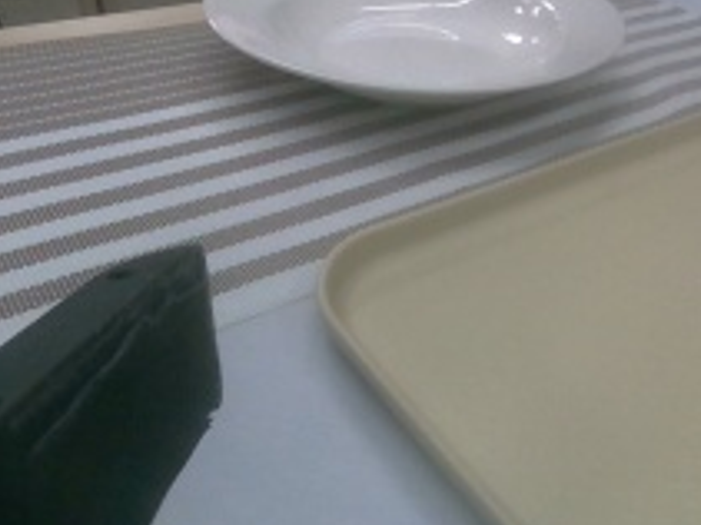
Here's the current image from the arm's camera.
Find the depth of the plate seen at [420, 14]. Measure in inches. Number only.
16.6
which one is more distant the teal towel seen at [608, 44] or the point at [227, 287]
not in frame
